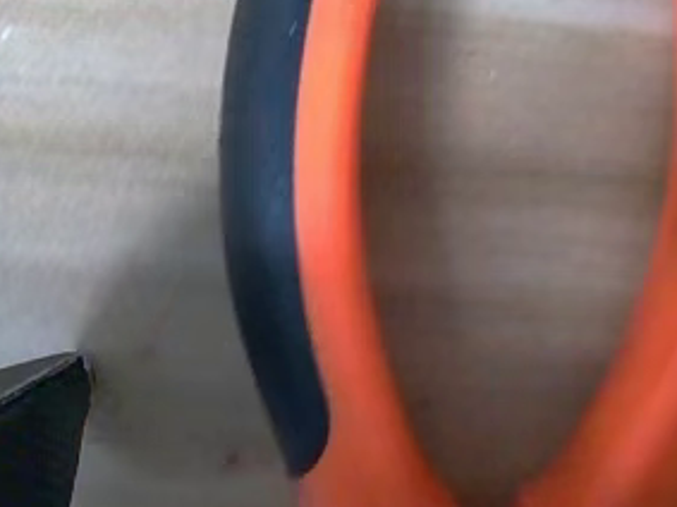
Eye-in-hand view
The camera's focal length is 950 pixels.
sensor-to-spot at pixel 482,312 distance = 9.8 cm
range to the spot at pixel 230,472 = 10.2 cm
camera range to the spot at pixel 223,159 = 8.7 cm
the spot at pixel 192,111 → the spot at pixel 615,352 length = 5.0 cm
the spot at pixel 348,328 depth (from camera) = 8.7 cm
